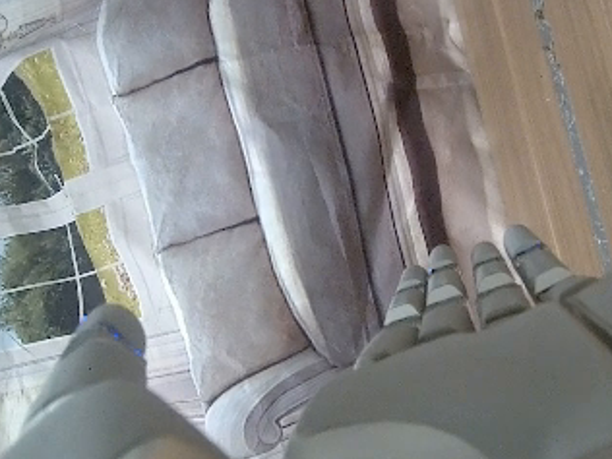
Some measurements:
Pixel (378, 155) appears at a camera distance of 54.8 cm.
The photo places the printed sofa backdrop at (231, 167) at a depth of 56.9 cm.
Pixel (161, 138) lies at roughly 59.8 cm from the camera.
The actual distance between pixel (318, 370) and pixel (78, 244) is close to 39.8 cm.
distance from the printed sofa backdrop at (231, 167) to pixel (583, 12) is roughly 42.9 cm
